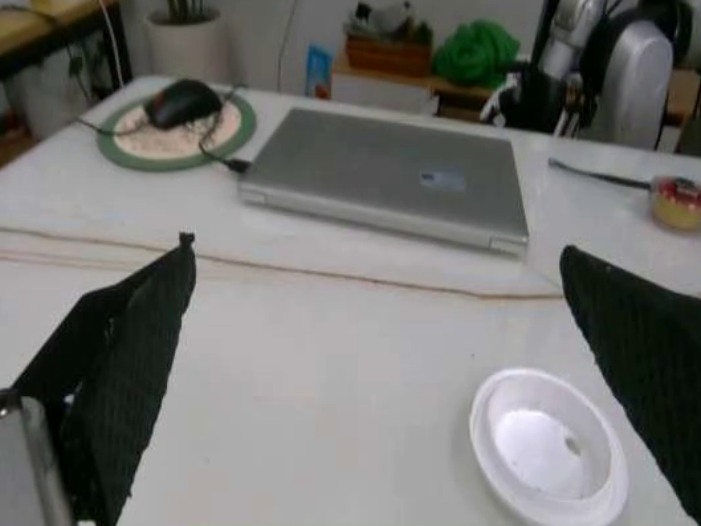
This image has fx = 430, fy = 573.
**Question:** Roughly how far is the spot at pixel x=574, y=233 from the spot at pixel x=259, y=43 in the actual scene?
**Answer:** 86.0in.

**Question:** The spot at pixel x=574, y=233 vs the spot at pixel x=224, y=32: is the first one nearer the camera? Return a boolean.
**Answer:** True

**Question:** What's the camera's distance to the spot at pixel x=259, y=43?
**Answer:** 91.5in.

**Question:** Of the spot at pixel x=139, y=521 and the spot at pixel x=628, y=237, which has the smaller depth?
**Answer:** The spot at pixel x=139, y=521.

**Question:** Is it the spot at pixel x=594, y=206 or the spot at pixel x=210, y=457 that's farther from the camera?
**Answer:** The spot at pixel x=594, y=206.

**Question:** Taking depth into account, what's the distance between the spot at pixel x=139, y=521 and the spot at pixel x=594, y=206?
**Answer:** 20.0in.

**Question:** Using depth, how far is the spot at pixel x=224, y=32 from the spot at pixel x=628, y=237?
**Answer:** 81.8in.

